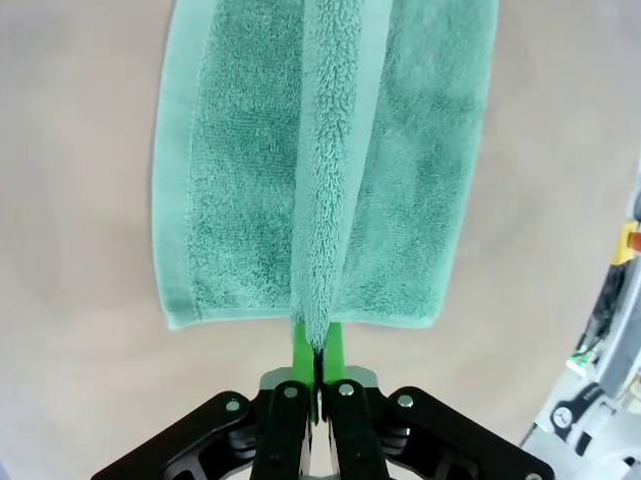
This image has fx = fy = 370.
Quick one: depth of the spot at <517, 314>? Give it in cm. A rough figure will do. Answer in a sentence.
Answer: Looking through the camera, the spot at <517, 314> is about 29 centimetres away.
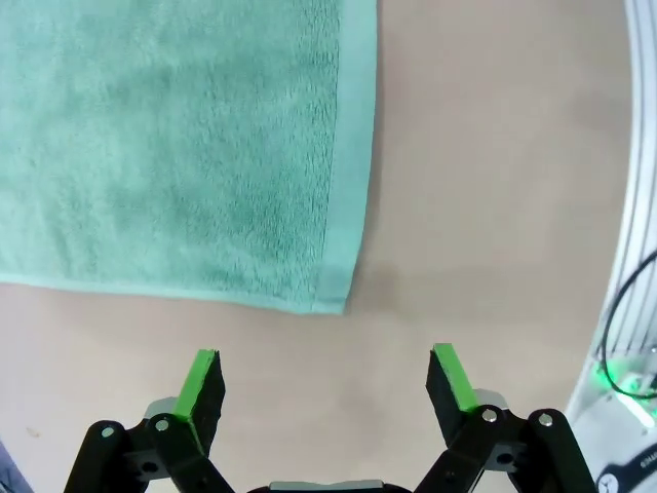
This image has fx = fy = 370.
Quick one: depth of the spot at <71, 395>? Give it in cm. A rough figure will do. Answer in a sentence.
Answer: Looking through the camera, the spot at <71, 395> is about 25 centimetres away.
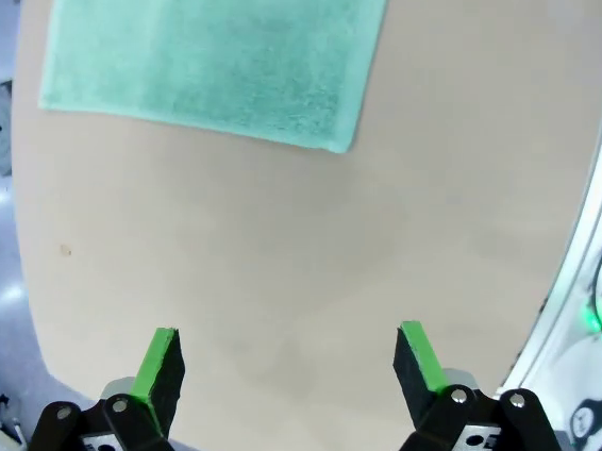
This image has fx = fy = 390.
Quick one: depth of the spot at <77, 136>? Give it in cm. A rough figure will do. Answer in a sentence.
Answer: Looking through the camera, the spot at <77, 136> is about 34 centimetres away.
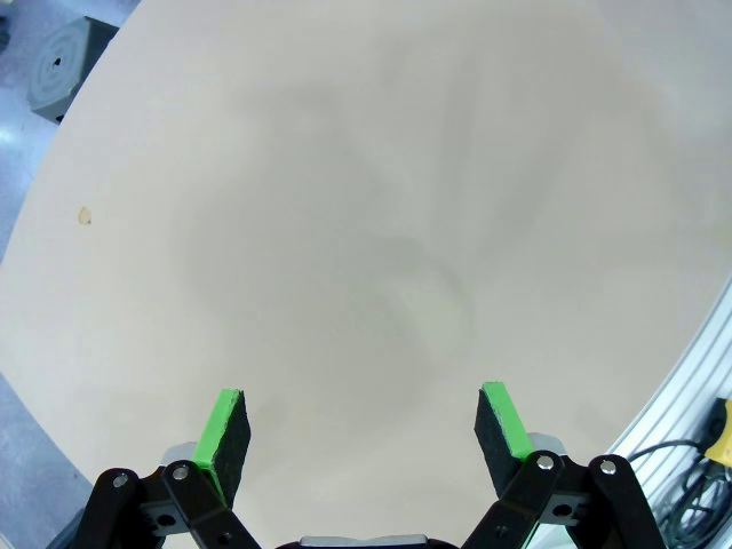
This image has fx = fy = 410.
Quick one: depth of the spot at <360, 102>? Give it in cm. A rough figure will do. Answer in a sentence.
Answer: Looking through the camera, the spot at <360, 102> is about 29 centimetres away.
